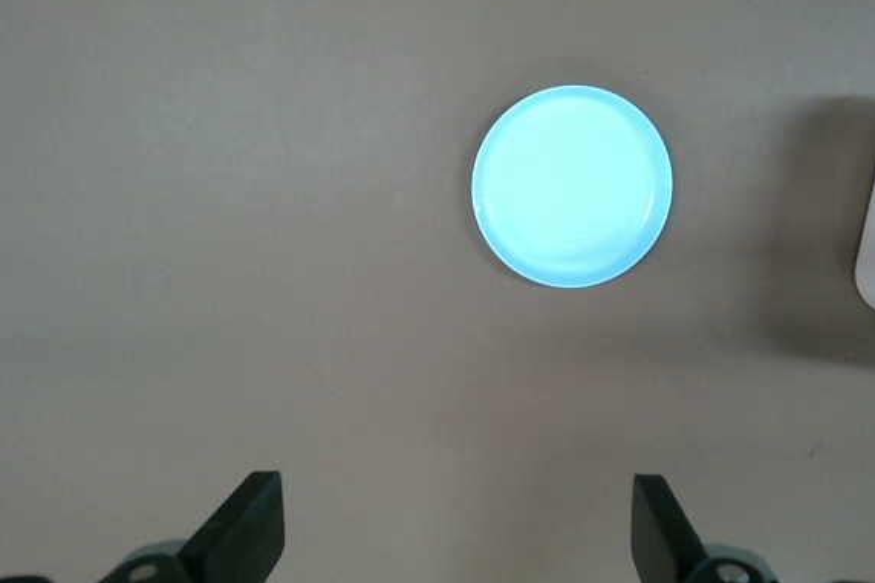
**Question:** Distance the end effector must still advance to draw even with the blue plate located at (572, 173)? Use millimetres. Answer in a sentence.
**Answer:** Counting only the direction the gripper points, the blue plate located at (572, 173) is ahead of the jaw tips by 409 millimetres.

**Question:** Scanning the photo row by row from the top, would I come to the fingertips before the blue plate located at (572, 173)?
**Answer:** No.

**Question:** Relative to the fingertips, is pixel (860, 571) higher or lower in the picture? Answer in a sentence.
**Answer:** Pixel (860, 571) is lower in the picture.

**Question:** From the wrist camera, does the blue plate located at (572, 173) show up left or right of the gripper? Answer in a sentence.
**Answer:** To bring the tool in line with the blue plate located at (572, 173), nudge it right.

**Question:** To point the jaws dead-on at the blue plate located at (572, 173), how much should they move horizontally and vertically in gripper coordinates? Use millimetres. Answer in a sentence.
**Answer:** Aligning the claw with the blue plate located at (572, 173) in the end effector's frame takes 84 millimetres to the right and 131 millimetres up.

